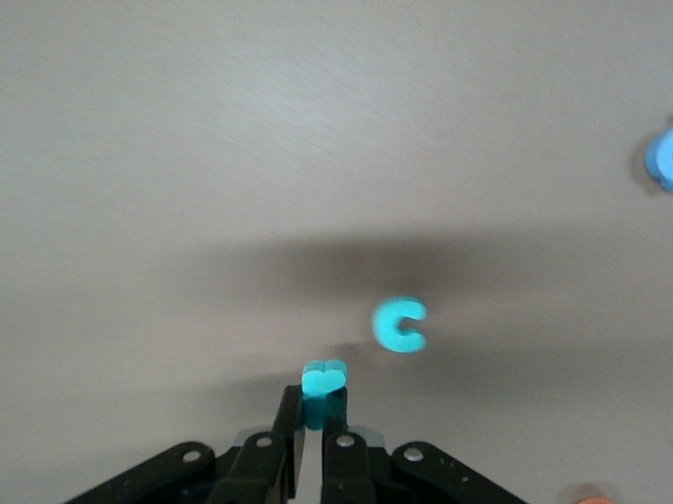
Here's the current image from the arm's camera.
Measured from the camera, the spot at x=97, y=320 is 19.3 centimeters away.
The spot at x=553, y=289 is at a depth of 18.6 centimeters.
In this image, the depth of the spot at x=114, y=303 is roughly 19.1 centimeters.
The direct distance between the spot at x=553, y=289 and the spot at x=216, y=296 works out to 15.6 centimeters.
